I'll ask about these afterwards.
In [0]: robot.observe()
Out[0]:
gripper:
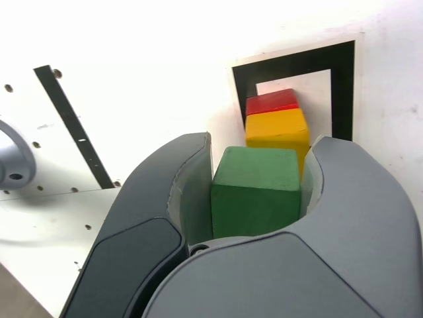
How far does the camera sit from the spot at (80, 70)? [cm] 24.5cm.
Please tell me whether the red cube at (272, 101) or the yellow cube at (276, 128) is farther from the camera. The red cube.
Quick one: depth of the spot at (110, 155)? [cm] 29.3cm.
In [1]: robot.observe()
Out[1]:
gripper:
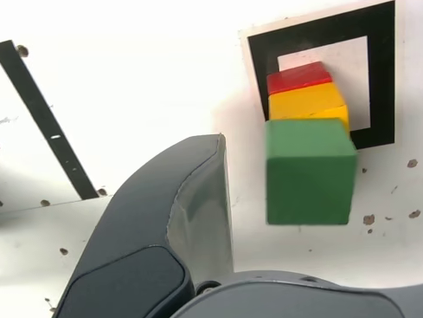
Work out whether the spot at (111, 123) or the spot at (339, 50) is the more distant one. The spot at (111, 123).
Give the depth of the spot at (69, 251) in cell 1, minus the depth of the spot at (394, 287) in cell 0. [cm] 32.3cm.
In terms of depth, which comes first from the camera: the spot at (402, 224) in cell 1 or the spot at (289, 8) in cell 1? The spot at (289, 8) in cell 1.
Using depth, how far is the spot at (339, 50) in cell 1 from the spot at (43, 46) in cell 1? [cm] 21.7cm.
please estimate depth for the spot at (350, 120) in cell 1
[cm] 26.0cm.
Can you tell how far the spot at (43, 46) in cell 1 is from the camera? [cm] 25.8cm.
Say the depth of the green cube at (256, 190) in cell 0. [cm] 11.2cm.
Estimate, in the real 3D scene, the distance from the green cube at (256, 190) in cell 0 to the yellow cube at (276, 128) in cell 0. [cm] 7.4cm.
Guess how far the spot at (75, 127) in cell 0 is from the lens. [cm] 28.0cm.
